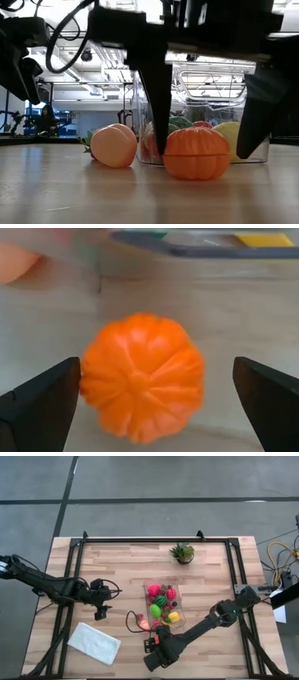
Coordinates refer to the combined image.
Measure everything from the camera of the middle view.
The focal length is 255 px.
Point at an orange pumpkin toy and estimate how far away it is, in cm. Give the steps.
Location: (141, 376)
Edge pixels: (108, 324), (178, 431)
Size in pixels = √((178 - 108)² + (431 - 324)²) = 128 px
Actual size ≈ 5.1 cm
Distance from the camera = focal length × actual size / size in pixels = 255 × 5.1 / 128 = 10.2 cm
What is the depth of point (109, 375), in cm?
9.7
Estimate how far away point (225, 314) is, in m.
0.124
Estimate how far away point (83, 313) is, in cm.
12.8
